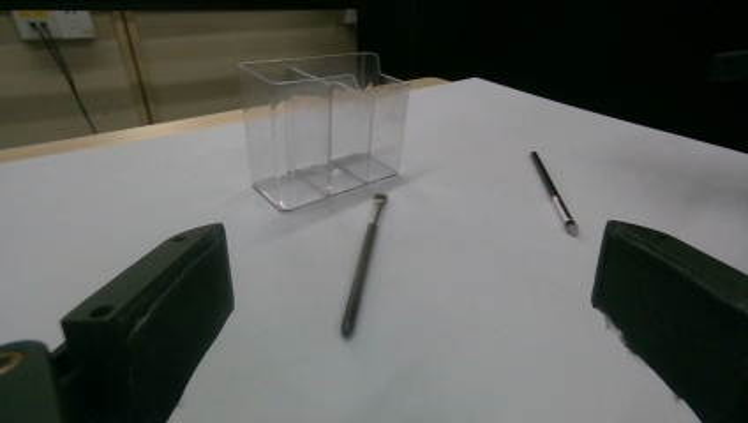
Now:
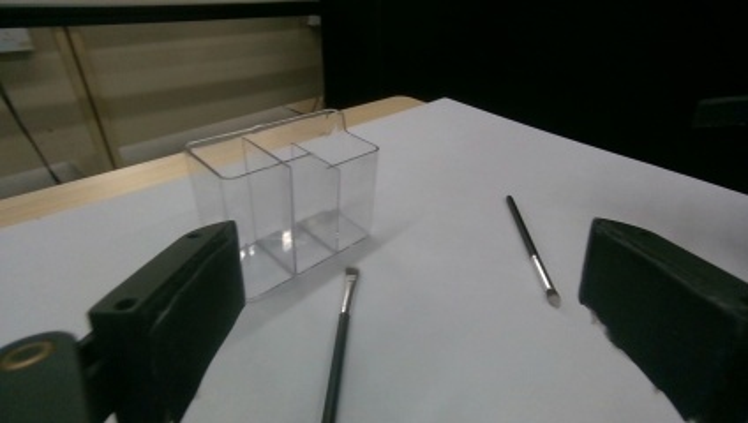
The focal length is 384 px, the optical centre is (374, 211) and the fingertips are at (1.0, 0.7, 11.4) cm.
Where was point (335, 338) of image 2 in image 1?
[363, 243]
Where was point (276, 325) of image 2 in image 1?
[308, 231]
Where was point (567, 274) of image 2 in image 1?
[584, 212]
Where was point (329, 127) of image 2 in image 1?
[366, 69]
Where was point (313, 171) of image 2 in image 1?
[350, 111]
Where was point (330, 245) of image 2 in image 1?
[361, 178]
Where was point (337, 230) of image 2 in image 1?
[368, 168]
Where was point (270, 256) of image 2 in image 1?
[307, 182]
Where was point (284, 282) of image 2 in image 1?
[318, 201]
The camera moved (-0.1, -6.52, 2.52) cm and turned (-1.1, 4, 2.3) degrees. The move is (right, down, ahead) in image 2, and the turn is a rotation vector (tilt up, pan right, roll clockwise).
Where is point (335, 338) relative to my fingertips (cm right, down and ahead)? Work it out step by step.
In image 1: (363, 243)
Lens distortion: small
Corrected for the turn = (363, 243) rotated by (1.1, -4, -2.3) degrees = (337, 237)
Parallax in y = 237 - 338 = -101 px
Pixels from centre = 237 - 211 = 26 px
Depth = (focal length × move down - pixels from centre × move ahead) / parallax = (384 × (-6.52) - 26 × 2.52) / (-101) = (-2503.68 - 65.52) / (-101) = -2569.2 / (-101) = 25.4 cm
Right of the camera = (x - centre x) × depth / focal length = (335 - 374) × 25.4 / 384 = -2.6 cm
Down from the camera = (y - centre y) × depth / focal length = (338 - 211) × 25.4 / 384 = 8.4 cm
From the fingertips = (right, down, depth) - fingertips = (-2.6, 8.4, 25.4) - (1.0, 0.7, 11.4) = (-3.6, 7.7, 14.0) cm
Between the fingers? no
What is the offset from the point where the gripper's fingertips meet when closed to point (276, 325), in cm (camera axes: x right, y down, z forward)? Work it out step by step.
In image 1: (308, 231)
Lens distortion: small
Corrected for the turn = (308, 231) rotated by (1.1, -4, -2.3) degrees = (281, 227)
Parallax in y = 227 - 325 = -98 px
Pixels from centre = 227 - 211 = 16 px
Depth = (focal length × move down - pixels from centre × move ahead) / parallax = (384 × (-6.52) - 16 × 2.52) / (-98) = (-2503.68 - 40.32) / (-98) = -2544 / (-98) = 26.0 cm
Right of the camera = (x - centre x) × depth / focal length = (276 - 374) × 26.0 / 384 = -6.6 cm
Down from the camera = (y - centre y) × depth / focal length = (325 - 211) × 26.0 / 384 = 7.7 cm
From the fingertips = (right, down, depth) - fingertips = (-6.6, 7.7, 26.0) - (1.0, 0.7, 11.4) = (-7.6, 7.0, 14.6) cm
Between the fingers? no
